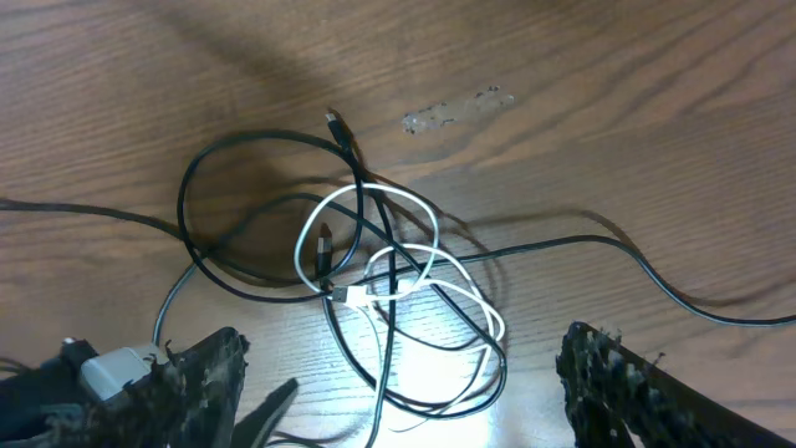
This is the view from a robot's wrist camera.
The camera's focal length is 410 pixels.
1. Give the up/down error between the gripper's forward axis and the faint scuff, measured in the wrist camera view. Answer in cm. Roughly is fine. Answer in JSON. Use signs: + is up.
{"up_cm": 2}
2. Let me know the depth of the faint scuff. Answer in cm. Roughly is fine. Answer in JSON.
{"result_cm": 29}
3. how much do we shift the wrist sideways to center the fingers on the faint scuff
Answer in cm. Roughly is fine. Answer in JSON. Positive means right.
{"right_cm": 5}
